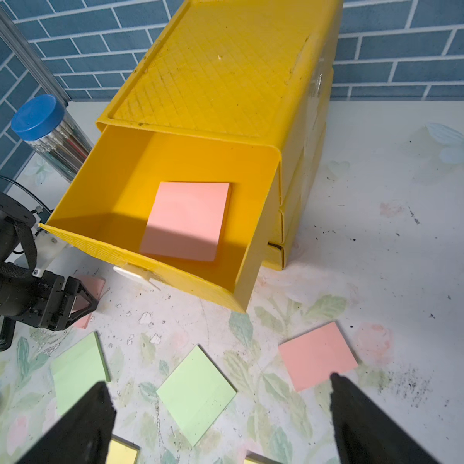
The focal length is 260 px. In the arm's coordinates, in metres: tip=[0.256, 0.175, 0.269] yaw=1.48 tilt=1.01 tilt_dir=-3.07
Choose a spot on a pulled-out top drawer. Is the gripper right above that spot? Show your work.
Pulled-out top drawer: at (120, 188)
Where the gripper would land: (272, 399)
Gap right in the image ≈ -0.142 m
Gap up in the image ≈ 0.192 m
Image right, in the arm's axes = (cos(yaw), sin(yaw)) = (cos(1.48), sin(1.48)) = (0.091, 0.996)
Image up, in the arm's axes = (-sin(yaw), cos(yaw)) = (-0.996, 0.091)
Move = gap right × image right + gap up × image up = -0.142 × (0.091, 0.996) + 0.192 × (-0.996, 0.091) = (-0.204, -0.124) m
Goal = tip + move = (0.256, 0.175) + (-0.204, -0.124) = (0.052, 0.051) m
Length of the move = √((-0.204)² + (-0.124)²) = 0.239 m
Lined up (within 0.02 m)? 0.239 ≥ 0.02, so no
